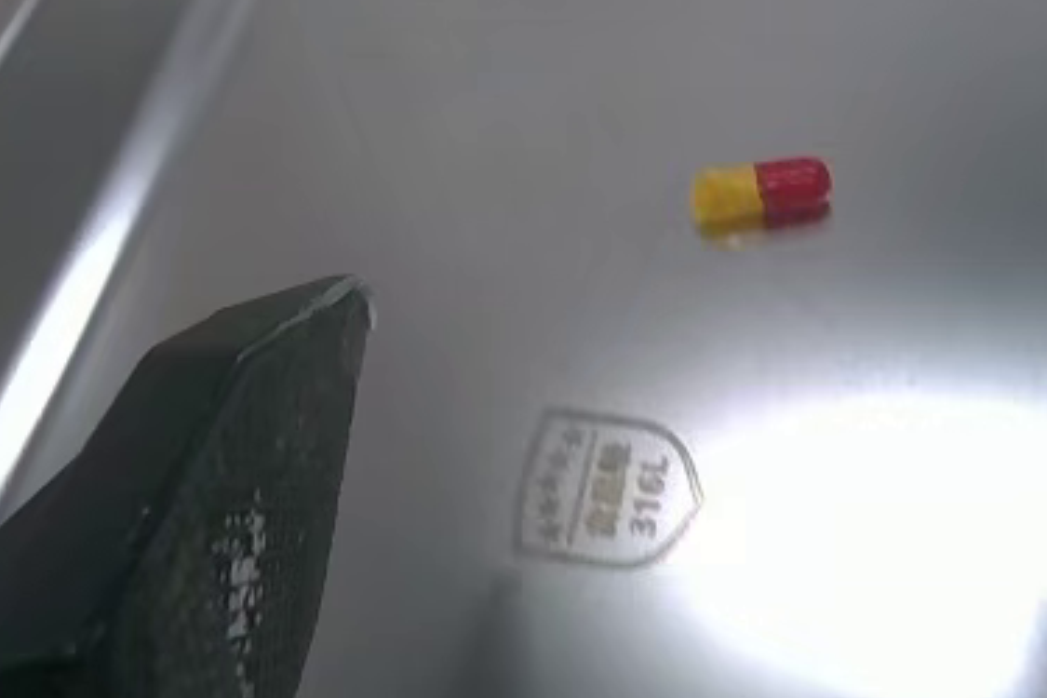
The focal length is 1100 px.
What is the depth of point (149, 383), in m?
0.072
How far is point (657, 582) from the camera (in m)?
0.137
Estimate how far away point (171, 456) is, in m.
0.064
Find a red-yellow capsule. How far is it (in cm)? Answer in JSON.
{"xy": [763, 194], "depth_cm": 15.9}
